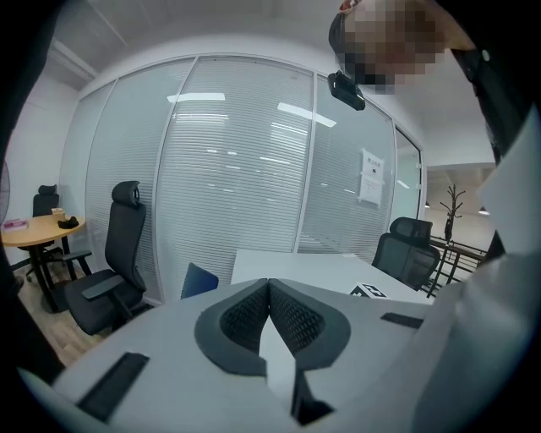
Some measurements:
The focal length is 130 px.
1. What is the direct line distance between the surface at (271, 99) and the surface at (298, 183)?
62.0 cm
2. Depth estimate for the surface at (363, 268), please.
71.6 cm
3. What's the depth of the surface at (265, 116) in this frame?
70.8 cm
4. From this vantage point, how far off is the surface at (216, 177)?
73.0 cm
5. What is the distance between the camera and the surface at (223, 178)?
73.6 cm
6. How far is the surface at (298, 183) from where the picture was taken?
79.9 cm
